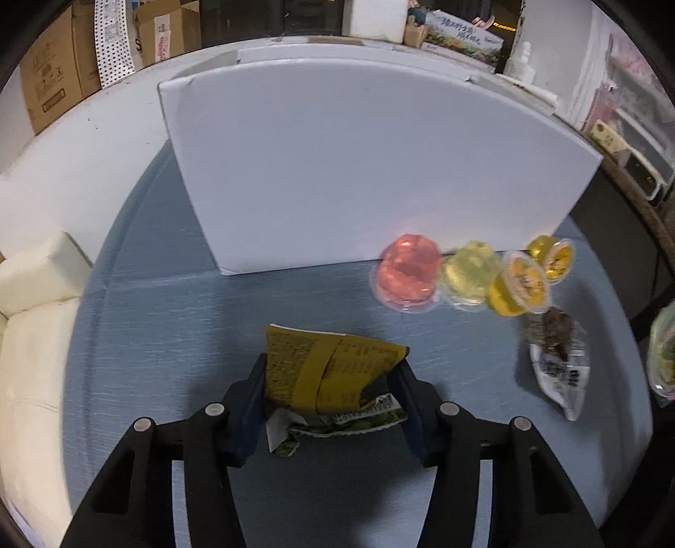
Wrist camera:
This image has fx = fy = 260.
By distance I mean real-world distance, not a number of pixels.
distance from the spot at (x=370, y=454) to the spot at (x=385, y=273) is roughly 4 inches
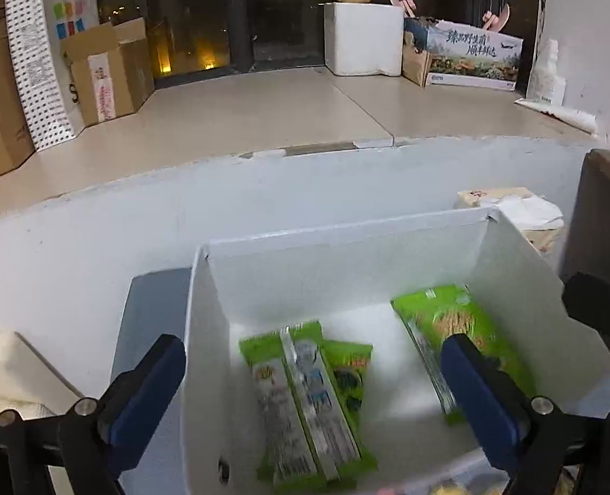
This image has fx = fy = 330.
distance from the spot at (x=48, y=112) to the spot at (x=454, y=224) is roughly 29 inches
